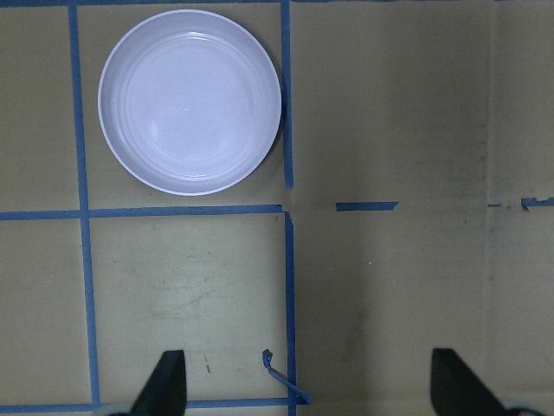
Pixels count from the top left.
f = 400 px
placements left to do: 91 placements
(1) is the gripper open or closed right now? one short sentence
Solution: the gripper is open.
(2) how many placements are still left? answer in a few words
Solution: 91 placements left
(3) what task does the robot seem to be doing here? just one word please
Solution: placing
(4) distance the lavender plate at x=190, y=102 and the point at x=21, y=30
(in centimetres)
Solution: 20.9 cm
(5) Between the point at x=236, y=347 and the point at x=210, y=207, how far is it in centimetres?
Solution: 17.5 cm
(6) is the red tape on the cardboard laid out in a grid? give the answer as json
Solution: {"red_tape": false, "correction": "the tape is blue, and it's laid out roughly in a grid"}
